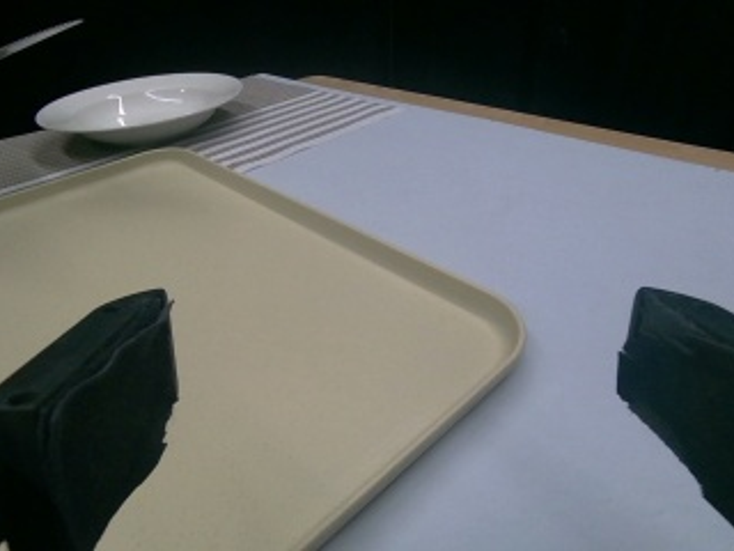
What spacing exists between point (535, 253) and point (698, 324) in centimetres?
23.2

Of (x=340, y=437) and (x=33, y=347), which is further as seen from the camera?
(x=33, y=347)

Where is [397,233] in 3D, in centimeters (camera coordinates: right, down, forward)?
(2.0, -2.8, 32.6)

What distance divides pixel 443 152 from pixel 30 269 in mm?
326

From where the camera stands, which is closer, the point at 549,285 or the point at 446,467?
the point at 446,467

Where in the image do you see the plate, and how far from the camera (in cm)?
[141,106], 56.2 cm

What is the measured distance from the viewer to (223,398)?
21.3cm

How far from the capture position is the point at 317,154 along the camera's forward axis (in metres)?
0.446

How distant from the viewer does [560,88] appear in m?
1.373

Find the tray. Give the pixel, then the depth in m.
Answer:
(212,299), 0.271 m

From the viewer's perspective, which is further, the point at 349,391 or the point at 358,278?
the point at 358,278

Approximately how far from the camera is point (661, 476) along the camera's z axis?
180mm

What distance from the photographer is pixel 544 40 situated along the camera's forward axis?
1308 mm

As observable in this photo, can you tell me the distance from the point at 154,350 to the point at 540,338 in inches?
7.94

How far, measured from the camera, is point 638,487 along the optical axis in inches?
6.96

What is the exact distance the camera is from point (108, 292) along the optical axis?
28.0 centimetres

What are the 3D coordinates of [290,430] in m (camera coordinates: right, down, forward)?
(-0.031, 0.062, 0.198)

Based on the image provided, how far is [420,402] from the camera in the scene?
0.208 metres

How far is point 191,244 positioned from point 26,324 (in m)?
0.103
